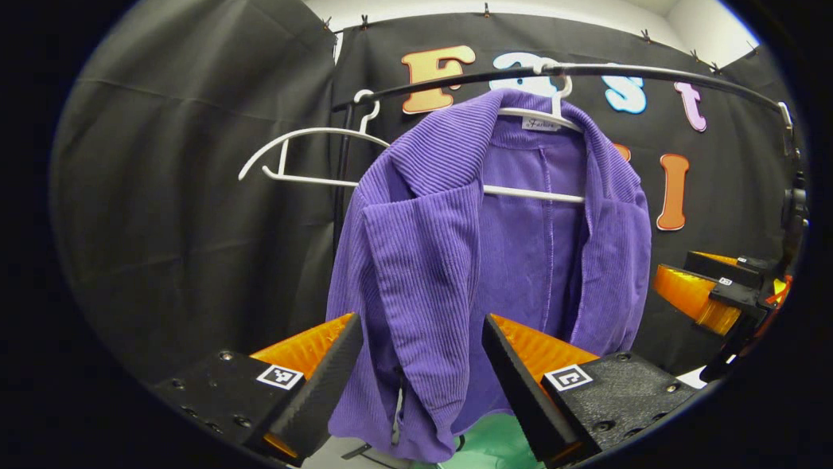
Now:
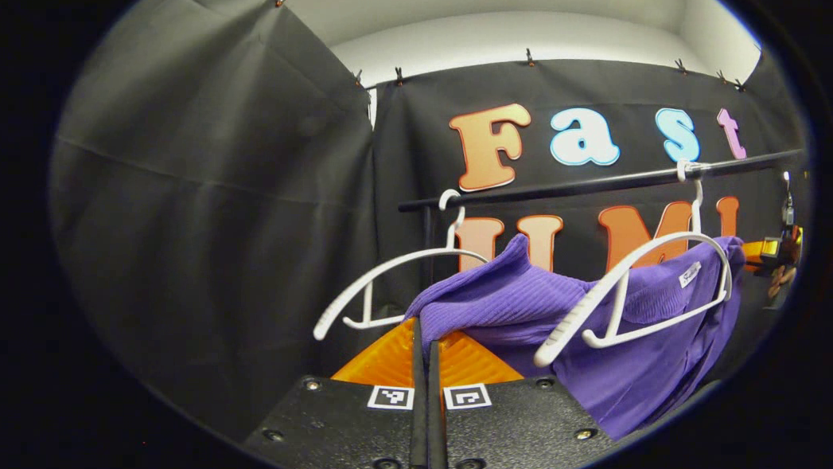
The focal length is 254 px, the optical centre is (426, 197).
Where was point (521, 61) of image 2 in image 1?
[478, 13]
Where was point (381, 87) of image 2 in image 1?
[347, 31]
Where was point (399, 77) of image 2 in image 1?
[364, 23]
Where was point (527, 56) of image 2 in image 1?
[484, 9]
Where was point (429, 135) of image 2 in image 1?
[383, 69]
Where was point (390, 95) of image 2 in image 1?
[353, 37]
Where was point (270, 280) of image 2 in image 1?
[229, 181]
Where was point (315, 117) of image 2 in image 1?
[281, 53]
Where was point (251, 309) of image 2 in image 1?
[211, 204]
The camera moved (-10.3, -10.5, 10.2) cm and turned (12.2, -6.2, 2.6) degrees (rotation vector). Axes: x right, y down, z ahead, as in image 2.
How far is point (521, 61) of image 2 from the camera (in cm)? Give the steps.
In image 1: (478, 13)
Lens distortion: too large to triangulate
Estimated depth ≈ 82.8 cm
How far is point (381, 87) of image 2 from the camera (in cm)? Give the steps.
In image 1: (347, 31)
Lens distortion: too large to triangulate
Estimated depth ≈ 98.7 cm
